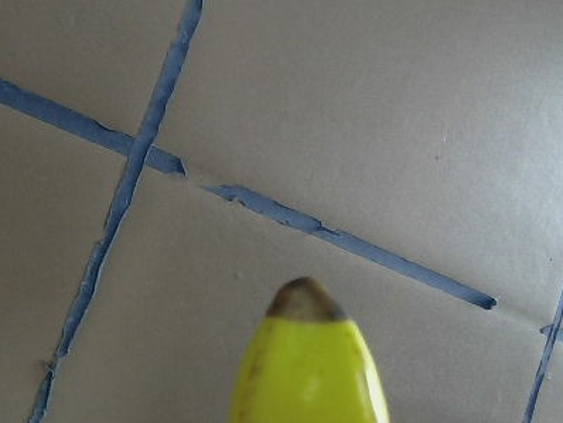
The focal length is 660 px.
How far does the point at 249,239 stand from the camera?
36.2cm

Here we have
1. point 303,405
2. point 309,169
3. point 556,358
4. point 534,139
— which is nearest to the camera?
point 303,405

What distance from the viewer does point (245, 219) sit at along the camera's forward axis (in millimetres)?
359

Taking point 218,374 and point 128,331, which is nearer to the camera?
point 128,331

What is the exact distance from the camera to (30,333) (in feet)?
0.970

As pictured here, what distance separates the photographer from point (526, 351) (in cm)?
53.3

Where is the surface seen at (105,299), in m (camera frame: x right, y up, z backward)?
(-0.085, -0.042, -0.316)

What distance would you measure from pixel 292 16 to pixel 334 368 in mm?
268

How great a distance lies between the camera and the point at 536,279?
529 millimetres

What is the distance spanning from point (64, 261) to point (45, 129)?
0.061 m

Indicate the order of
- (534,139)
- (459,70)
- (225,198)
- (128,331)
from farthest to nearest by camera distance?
(534,139) > (459,70) > (225,198) > (128,331)

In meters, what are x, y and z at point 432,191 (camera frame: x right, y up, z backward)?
(0.100, 0.013, -0.446)

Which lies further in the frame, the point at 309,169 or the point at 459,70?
the point at 459,70

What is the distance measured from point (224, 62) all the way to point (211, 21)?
22 mm

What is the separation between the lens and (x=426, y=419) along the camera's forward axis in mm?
471

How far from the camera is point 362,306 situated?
420 millimetres

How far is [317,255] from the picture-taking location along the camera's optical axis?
1.289 feet

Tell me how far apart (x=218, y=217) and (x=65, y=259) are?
0.275ft

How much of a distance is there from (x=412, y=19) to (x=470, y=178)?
12.2 centimetres

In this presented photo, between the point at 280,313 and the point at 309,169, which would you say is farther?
the point at 309,169

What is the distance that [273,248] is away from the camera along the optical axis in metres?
0.373

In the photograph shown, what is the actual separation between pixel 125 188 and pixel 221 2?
0.108 meters

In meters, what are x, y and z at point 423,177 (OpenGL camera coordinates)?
(0.093, 0.022, -0.439)
